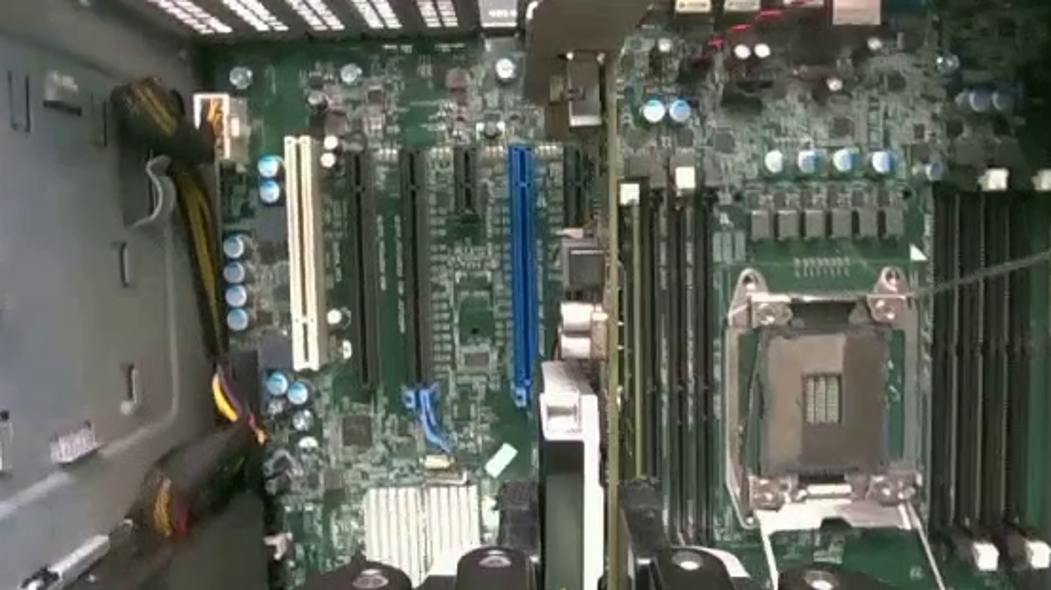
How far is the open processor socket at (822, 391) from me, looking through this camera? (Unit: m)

The open processor socket at (822, 391) sits about 0.293 m away.

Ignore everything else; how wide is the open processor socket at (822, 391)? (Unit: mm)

It's about 78 mm across.

